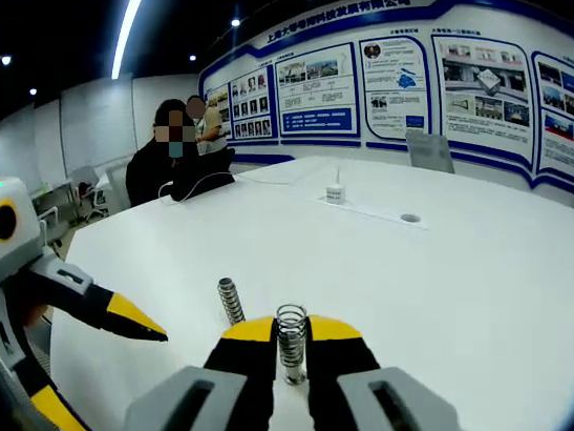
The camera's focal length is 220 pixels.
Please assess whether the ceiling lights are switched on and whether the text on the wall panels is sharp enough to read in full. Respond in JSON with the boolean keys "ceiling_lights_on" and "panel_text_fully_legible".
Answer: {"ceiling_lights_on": true, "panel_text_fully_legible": false}
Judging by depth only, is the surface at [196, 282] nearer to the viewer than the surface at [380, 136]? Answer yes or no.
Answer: yes
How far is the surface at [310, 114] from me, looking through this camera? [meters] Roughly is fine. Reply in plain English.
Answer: Its depth is about 2.4 m.
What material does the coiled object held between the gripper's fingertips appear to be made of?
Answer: Metal, apparently steel
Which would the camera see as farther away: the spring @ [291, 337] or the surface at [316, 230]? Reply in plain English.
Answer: I think the surface at [316, 230].
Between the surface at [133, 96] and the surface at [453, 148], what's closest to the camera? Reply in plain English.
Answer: It's the surface at [453, 148].
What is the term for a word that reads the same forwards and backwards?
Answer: Such a word is called a palindrome.
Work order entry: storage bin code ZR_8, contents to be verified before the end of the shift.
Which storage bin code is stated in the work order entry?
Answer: ZR_8
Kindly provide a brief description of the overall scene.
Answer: A gripper is working over a large white surface in an indoor room that resembles an office or exhibition space. Blue and white display panels with text and photographs line the wall in the background. Two people are visible on the left side, with their faces obscured.
